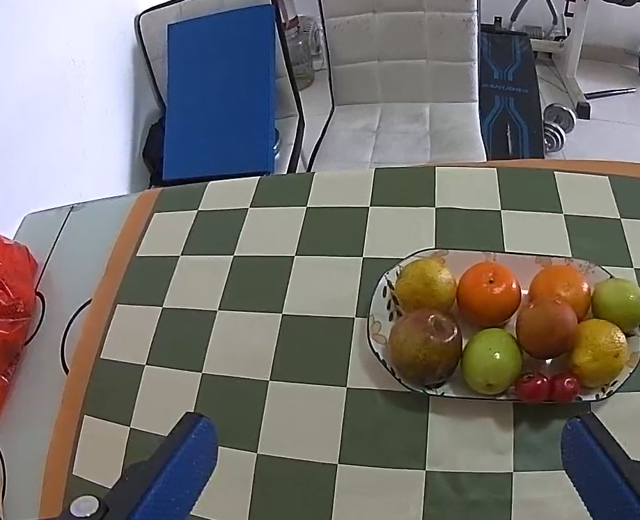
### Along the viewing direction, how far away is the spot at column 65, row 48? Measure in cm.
The depth is 76 cm.

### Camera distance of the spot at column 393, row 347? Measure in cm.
It's about 35 cm away.

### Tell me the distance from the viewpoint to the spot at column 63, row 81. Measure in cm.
It's 78 cm away.

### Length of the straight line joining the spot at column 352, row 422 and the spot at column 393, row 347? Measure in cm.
Roughly 9 cm.

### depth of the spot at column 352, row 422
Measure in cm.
Roughly 37 cm.

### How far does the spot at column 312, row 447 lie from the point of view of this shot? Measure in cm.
37 cm from the camera.

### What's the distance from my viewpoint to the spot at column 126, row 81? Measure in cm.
Looks like 100 cm.

